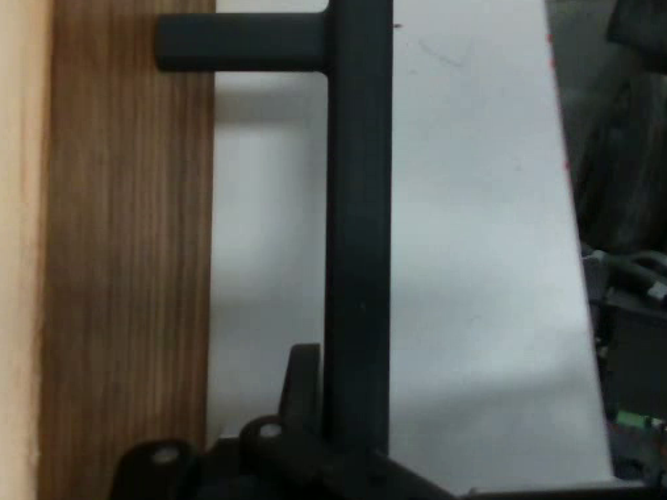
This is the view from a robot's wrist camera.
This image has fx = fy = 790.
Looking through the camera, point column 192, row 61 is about 19.2 centimetres away.
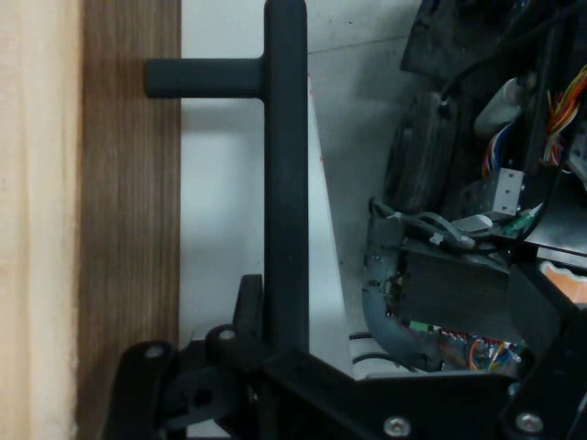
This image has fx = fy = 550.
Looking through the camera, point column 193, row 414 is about 12.4 centimetres away.
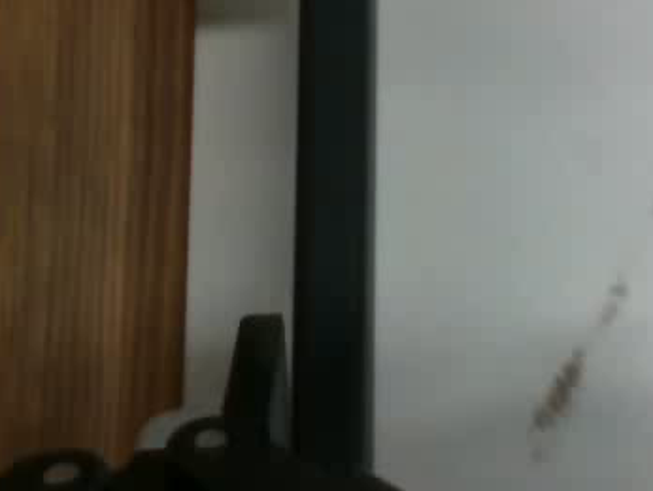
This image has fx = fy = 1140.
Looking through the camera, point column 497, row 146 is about 27.9 centimetres away.
